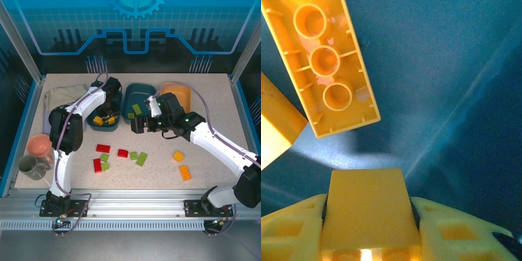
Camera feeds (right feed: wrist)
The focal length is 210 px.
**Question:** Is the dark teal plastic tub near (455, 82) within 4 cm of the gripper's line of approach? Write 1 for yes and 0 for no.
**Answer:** 0

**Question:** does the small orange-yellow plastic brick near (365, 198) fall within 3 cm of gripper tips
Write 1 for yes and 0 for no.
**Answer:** 1

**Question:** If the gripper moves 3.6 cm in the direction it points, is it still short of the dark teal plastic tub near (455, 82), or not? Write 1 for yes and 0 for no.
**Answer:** 1

